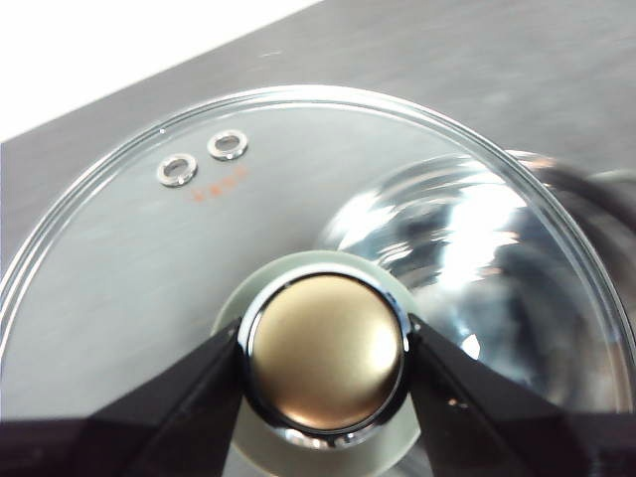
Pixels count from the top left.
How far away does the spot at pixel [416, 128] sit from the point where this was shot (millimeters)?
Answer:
188
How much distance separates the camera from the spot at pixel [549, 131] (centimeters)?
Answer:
50.0
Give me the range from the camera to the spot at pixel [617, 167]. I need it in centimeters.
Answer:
46.8
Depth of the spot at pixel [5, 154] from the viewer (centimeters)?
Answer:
59.6
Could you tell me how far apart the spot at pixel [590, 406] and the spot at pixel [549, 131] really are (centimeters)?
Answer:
38.0
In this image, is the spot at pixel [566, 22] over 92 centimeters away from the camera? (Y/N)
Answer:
N
